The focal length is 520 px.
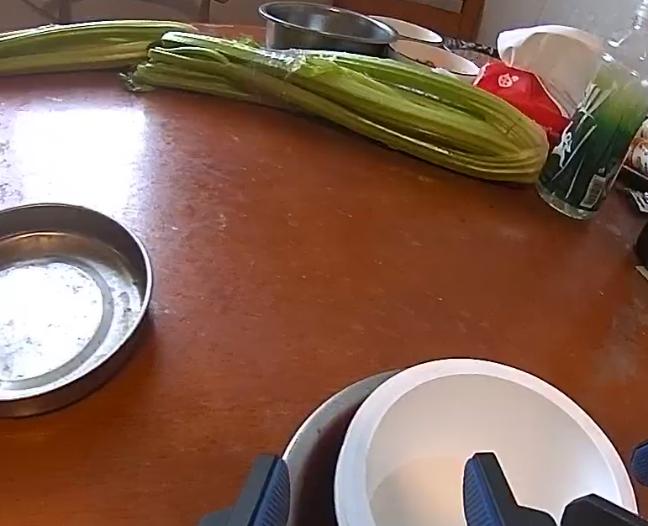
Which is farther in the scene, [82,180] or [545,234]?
[545,234]

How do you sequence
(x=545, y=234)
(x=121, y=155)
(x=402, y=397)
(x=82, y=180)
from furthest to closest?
(x=545, y=234), (x=121, y=155), (x=82, y=180), (x=402, y=397)

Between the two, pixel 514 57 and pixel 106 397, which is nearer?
pixel 106 397

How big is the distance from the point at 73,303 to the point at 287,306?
117 millimetres

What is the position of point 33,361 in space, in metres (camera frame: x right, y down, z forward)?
(-0.140, 0.042, 0.215)

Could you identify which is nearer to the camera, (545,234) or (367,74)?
(545,234)

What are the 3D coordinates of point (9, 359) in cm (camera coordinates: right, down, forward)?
(-15.3, 4.0, 21.3)

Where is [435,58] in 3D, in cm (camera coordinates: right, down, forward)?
(13.3, -26.2, 60.7)

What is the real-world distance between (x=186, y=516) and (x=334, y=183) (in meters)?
0.273

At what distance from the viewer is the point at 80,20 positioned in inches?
45.01

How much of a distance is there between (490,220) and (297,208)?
6.33 inches

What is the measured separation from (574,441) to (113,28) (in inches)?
21.43

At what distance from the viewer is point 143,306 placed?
9.06 inches

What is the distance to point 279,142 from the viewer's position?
427mm

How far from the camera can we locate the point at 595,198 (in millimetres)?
430

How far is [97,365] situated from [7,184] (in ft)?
0.666

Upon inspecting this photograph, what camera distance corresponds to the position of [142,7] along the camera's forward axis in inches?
46.26

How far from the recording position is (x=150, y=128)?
1.344 ft

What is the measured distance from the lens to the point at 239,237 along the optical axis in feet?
1.045

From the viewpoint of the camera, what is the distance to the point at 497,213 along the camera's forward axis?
0.415 meters

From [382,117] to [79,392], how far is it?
0.335 m

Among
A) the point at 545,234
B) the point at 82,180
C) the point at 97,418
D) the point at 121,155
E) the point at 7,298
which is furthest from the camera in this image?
the point at 545,234

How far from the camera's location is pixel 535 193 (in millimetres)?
468
